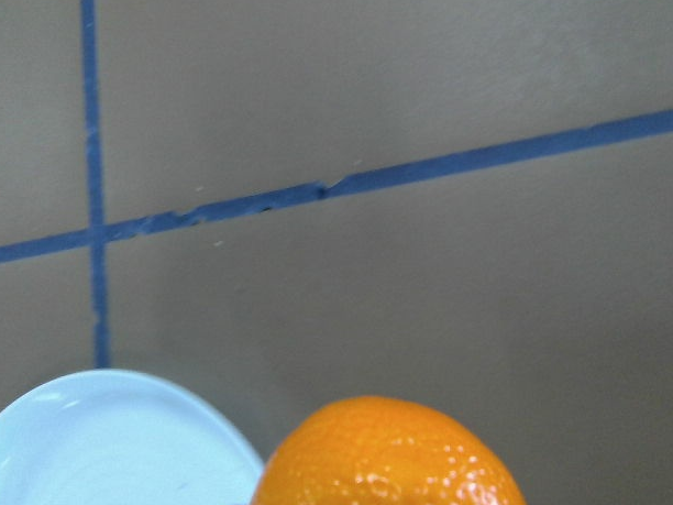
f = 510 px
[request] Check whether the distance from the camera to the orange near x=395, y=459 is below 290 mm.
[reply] Yes.
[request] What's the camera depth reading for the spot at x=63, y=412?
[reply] Roughly 254 mm.
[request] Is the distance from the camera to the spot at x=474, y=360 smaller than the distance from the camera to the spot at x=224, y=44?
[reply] Yes.
